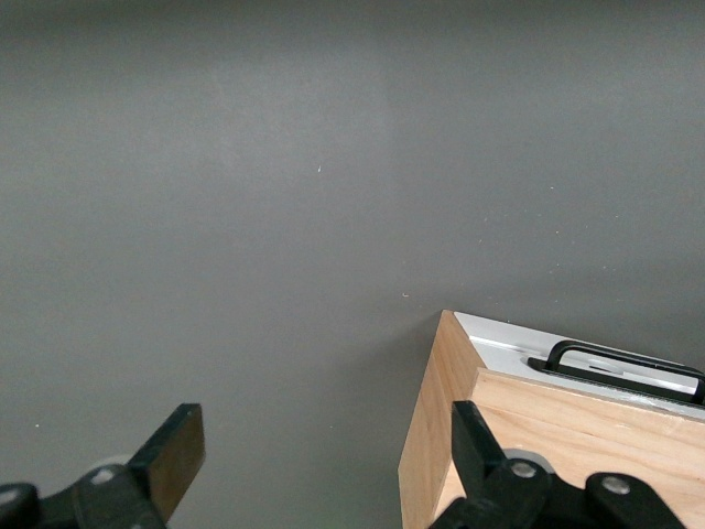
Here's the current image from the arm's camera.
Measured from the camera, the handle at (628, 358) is 17.3 in away.
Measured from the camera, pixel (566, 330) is 23.2 in away.
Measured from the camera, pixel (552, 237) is 22.4 in away.
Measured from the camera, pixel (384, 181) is 22.2 in away.
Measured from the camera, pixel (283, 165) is 22.3 in away.
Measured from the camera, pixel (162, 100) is 21.9 in away.
